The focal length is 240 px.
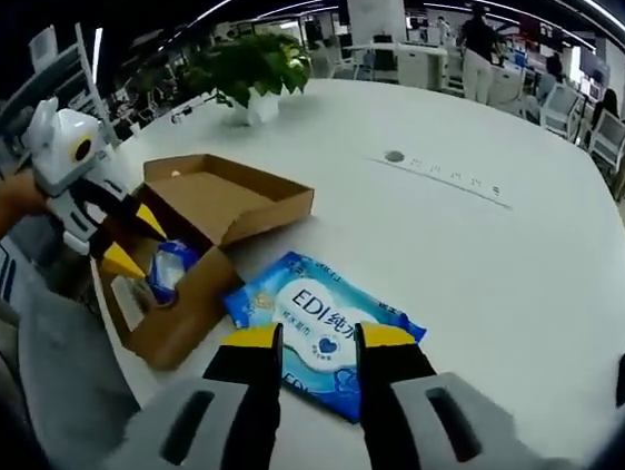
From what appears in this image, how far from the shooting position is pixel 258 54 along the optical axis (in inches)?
18.54

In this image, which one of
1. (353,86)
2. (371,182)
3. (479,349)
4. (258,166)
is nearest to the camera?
(479,349)

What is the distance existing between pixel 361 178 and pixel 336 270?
0.616 ft

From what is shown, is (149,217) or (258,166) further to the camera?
(258,166)

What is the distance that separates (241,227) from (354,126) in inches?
17.76

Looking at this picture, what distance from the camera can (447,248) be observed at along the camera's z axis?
10.81 inches

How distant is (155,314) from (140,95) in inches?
247.01

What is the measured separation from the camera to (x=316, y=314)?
211mm

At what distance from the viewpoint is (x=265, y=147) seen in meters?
0.536

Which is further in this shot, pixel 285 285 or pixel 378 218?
pixel 378 218

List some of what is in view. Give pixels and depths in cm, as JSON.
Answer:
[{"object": "round white table", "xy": [495, 247], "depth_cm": 25.6}, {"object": "potted plant", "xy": [248, 69], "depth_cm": 49.0}, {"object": "box", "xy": [211, 208], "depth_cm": 30.2}]

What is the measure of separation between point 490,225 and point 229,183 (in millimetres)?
458

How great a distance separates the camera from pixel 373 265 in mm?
281

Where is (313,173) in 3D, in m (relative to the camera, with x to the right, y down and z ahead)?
(0.001, -0.115, 0.429)

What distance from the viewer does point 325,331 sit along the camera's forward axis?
19.8cm

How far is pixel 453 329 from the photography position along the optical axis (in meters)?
0.208

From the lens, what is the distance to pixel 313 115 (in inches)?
24.93

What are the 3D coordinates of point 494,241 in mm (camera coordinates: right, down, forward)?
(261, 13, 264)
